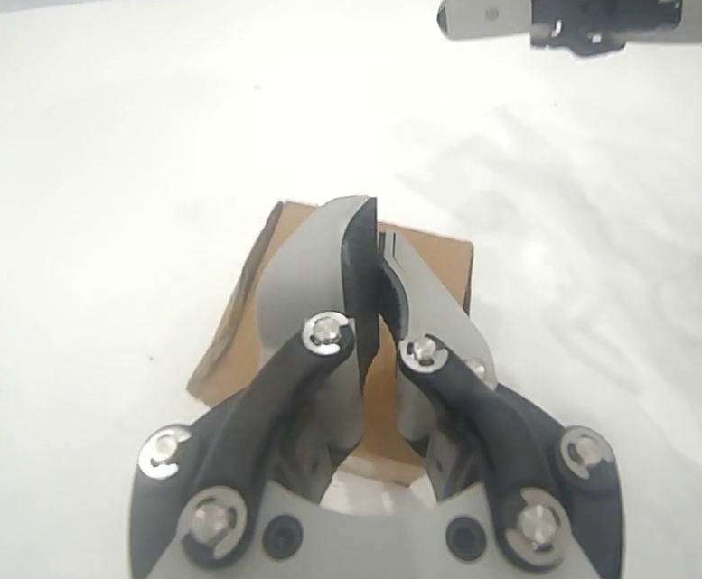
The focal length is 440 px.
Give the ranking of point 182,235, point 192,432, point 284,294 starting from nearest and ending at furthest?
point 192,432 → point 284,294 → point 182,235

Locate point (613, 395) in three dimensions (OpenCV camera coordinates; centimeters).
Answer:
(13.7, 5.6, 22.1)

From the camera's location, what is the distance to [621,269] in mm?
262

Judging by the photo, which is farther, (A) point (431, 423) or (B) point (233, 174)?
(B) point (233, 174)

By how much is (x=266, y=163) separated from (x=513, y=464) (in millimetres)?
273

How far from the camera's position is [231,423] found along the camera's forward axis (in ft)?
0.259

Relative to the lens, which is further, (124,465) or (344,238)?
(124,465)

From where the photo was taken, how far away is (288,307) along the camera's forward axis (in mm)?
109

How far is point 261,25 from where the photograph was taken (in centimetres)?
39.9

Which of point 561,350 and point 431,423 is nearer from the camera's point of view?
point 431,423

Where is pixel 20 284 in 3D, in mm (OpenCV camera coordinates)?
(-186, -3, 249)

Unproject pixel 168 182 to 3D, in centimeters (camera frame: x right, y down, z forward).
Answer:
(-12.3, -7.2, 29.2)

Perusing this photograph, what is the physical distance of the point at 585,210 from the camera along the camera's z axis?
287 mm

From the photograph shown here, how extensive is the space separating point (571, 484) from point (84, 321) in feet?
0.802

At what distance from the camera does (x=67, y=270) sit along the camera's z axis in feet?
0.834

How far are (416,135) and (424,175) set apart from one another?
4.5 cm

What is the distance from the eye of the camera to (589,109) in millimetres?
346

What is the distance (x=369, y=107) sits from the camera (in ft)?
1.113

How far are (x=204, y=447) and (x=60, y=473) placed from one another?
16.7cm

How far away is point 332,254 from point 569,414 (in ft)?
0.565

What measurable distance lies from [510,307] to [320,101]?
222 mm

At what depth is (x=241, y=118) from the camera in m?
0.327

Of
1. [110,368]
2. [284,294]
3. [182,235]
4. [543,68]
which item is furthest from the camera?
[543,68]
